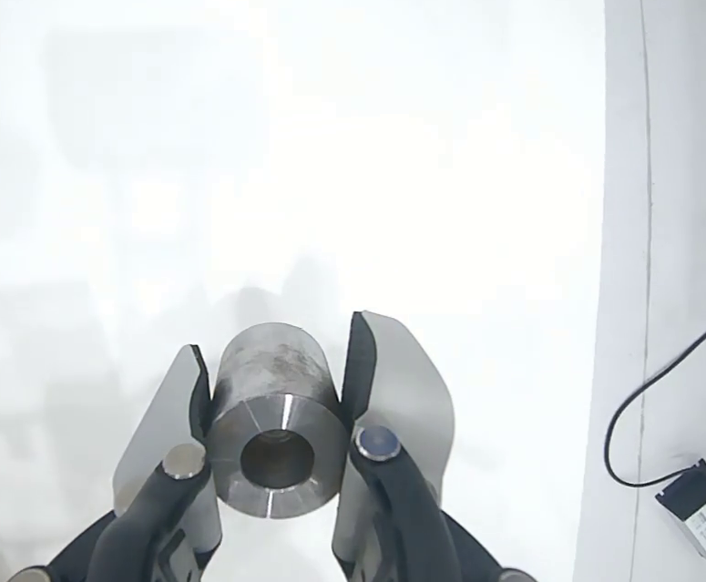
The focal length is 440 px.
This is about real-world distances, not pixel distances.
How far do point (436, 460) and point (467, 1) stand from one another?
146mm

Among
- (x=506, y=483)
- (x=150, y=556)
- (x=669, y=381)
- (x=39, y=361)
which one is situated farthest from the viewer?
(x=669, y=381)

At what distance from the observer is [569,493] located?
21.4 centimetres

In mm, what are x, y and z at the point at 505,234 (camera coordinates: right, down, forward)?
(57, -20, 178)

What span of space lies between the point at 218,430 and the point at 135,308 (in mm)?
85

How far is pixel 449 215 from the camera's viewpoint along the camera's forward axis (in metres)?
0.172

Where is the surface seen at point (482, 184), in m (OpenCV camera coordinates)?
(0.046, -0.037, 0.171)

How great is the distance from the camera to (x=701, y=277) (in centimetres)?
87.8

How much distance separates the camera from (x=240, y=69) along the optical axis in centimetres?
14.7

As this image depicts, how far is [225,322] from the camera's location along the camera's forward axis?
166 millimetres

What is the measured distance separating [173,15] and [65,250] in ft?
0.290

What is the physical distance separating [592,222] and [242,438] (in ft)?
0.516

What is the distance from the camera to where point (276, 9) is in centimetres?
14.5

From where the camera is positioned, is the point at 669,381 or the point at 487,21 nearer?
the point at 487,21

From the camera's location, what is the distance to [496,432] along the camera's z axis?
0.654 feet

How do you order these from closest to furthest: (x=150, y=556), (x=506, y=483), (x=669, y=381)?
(x=150, y=556)
(x=506, y=483)
(x=669, y=381)

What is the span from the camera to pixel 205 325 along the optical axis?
0.165 m

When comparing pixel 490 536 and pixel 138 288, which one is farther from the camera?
pixel 490 536

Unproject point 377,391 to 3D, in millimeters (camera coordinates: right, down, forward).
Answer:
(5, 23, 98)

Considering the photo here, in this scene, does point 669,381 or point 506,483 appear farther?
point 669,381

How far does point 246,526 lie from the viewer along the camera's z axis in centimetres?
18.9

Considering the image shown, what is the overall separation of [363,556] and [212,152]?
13.0cm

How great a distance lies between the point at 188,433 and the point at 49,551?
0.538 ft
